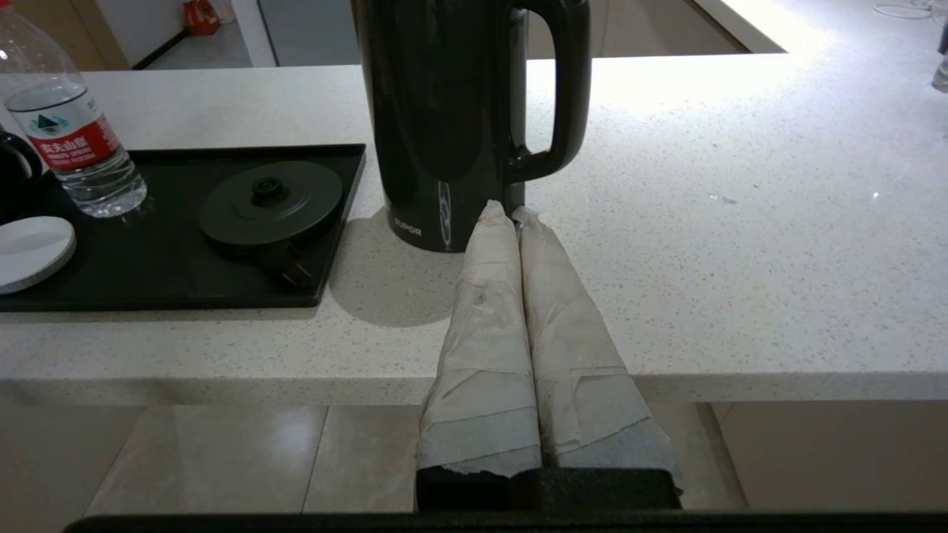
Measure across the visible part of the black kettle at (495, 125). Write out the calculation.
Real span ≈ 16.2 cm
Opposite edges: (373, 125), (585, 125)
Apparent span = 585 − 373 = 212 px
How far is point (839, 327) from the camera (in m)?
0.360
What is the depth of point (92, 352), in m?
0.367
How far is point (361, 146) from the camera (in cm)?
54.6
